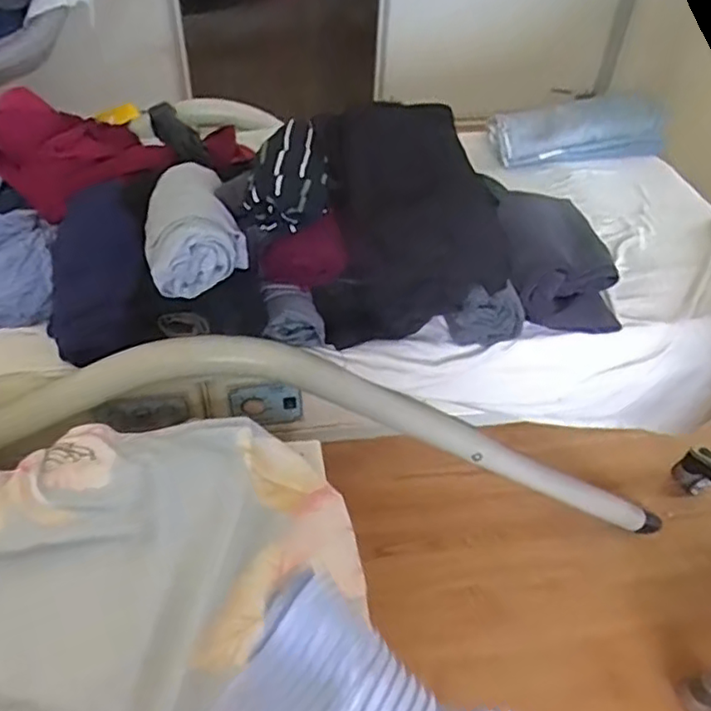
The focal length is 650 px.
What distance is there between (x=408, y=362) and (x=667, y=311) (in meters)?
0.342

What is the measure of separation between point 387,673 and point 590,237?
26.63 inches

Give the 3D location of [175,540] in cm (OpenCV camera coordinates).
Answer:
(-14.9, 15.3, 53.5)

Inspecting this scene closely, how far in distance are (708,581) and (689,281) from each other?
508mm

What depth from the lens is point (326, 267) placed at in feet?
2.362

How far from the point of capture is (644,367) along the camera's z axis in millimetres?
798

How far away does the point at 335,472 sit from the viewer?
114.7 centimetres

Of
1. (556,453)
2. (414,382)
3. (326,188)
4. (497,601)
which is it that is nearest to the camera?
(326,188)

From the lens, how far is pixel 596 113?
107.6 centimetres

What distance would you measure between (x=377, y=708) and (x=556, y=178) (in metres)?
0.951

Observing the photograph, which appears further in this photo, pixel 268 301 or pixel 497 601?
pixel 497 601

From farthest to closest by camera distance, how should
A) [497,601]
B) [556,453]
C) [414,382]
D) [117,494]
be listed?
[556,453]
[497,601]
[414,382]
[117,494]

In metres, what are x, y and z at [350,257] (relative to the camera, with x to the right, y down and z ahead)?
(-0.006, -0.109, 0.718)

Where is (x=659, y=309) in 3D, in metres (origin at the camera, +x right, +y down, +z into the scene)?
(0.383, -0.058, 0.818)

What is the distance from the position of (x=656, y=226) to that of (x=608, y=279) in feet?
0.731

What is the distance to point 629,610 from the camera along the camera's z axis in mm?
996

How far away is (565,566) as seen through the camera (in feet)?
3.497

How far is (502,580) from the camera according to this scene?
1059mm

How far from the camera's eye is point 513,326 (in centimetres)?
75.8

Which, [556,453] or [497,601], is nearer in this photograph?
[497,601]

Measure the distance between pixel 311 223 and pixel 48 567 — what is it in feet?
1.346

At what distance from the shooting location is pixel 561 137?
1.068m

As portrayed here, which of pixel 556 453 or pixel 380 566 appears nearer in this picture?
pixel 380 566
